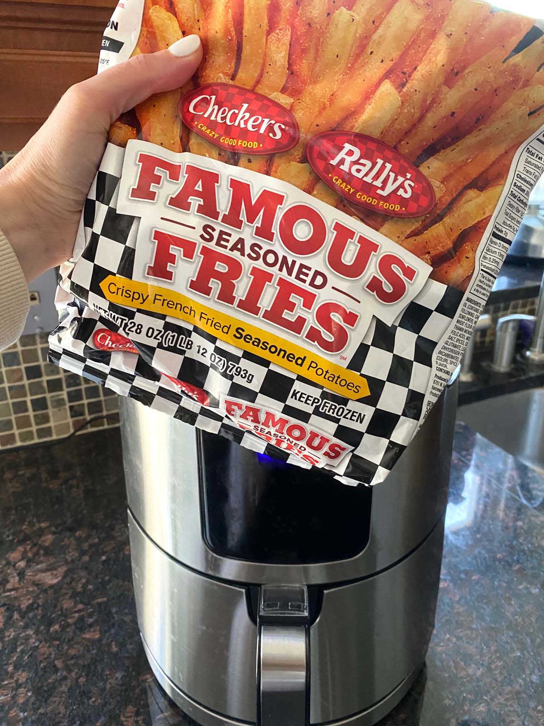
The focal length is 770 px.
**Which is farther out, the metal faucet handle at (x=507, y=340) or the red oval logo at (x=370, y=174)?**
the metal faucet handle

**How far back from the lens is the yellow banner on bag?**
46.4 cm

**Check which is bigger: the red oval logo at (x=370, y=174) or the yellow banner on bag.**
the yellow banner on bag

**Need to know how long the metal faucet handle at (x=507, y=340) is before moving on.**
9.3 cm

